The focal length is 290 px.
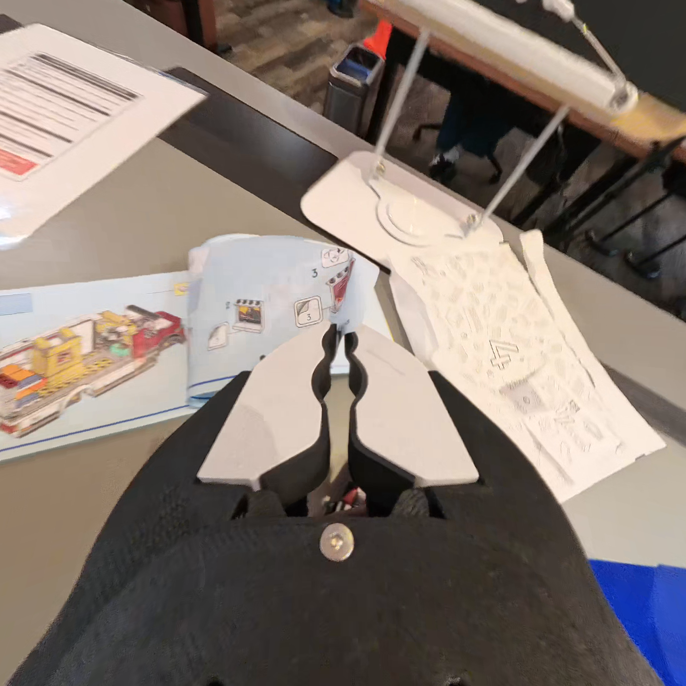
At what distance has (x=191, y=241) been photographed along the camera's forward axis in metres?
0.272

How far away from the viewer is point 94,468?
7.24 inches

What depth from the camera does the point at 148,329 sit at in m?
0.224

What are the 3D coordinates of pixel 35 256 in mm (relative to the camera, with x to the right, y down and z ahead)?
(-250, -70, 234)

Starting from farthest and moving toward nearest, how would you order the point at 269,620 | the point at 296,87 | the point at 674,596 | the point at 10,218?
the point at 296,87
the point at 10,218
the point at 674,596
the point at 269,620

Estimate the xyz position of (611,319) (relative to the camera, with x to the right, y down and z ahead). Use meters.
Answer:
(0.328, -0.028, 0.352)

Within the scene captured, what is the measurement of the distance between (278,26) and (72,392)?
11.056 feet

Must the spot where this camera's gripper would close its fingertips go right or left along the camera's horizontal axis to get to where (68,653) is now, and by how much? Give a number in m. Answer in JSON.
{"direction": "left", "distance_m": 0.038}

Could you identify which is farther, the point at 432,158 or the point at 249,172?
the point at 432,158

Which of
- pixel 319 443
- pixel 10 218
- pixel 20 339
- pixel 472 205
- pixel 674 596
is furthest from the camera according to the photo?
pixel 472 205

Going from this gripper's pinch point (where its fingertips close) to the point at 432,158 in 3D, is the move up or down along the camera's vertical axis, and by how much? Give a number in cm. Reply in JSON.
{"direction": "up", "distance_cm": 127.3}

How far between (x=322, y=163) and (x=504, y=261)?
254 mm

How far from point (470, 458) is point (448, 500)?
13 millimetres

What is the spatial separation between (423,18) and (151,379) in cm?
35.9

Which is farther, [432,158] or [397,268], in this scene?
[432,158]

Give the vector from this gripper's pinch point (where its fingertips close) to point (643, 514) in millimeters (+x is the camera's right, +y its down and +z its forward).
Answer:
(263, 158, 107)

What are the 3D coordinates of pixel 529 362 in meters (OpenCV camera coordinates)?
(0.191, 0.020, 0.294)

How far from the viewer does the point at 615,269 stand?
192.0 cm

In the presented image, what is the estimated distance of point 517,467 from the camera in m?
0.066

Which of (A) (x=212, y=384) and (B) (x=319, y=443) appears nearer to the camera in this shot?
(B) (x=319, y=443)

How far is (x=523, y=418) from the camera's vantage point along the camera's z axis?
262 mm

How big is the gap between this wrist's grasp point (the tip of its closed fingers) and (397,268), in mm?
161

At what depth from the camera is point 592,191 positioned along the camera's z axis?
145.0 cm

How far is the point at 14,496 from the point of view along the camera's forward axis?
0.559 feet

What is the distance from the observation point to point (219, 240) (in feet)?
0.754

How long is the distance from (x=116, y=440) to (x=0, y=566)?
0.076m

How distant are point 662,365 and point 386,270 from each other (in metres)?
0.344
